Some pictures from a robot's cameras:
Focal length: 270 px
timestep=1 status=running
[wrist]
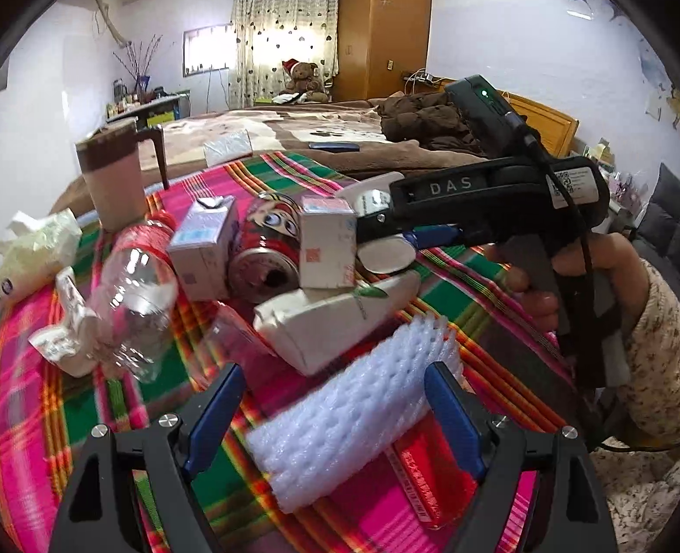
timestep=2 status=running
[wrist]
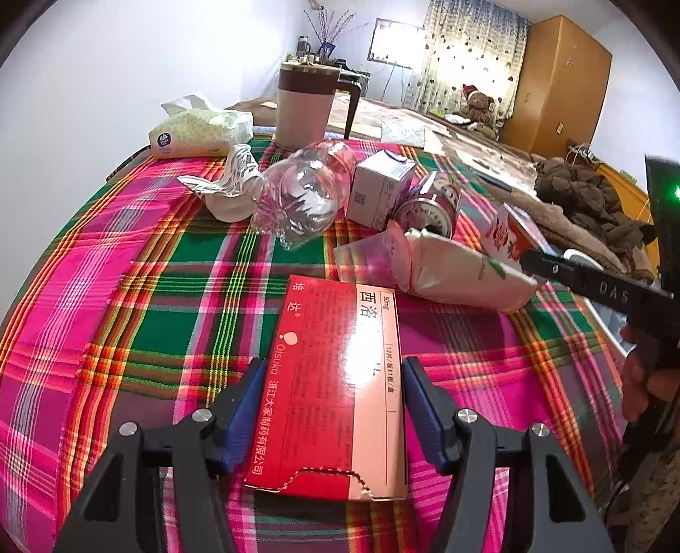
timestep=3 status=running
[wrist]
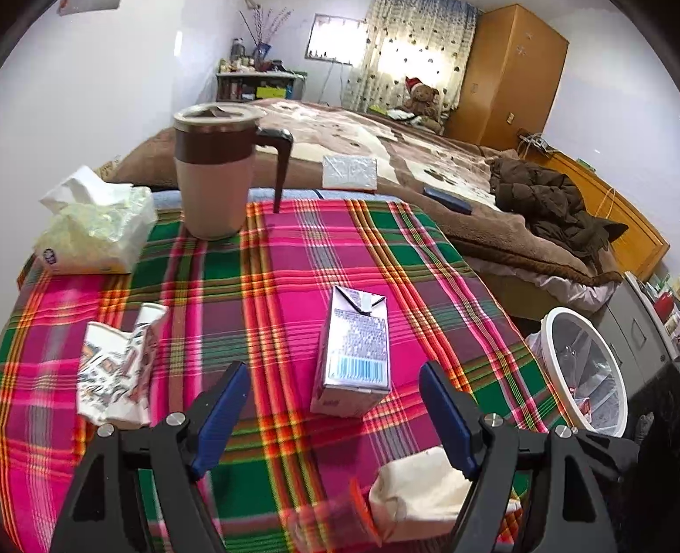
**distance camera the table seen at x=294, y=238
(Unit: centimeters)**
29 centimeters

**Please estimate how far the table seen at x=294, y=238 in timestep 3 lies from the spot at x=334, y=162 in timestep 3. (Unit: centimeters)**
21 centimeters

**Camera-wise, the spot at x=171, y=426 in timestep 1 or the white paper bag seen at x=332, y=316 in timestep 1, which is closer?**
the spot at x=171, y=426 in timestep 1

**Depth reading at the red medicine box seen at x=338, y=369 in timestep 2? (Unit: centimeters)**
11 centimeters

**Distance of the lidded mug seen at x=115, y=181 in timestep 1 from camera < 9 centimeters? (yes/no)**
no

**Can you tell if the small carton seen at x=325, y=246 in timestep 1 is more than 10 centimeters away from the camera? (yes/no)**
yes

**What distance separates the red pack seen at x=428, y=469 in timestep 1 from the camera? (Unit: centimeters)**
11 centimeters

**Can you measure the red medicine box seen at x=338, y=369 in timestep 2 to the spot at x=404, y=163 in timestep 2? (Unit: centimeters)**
20 centimeters

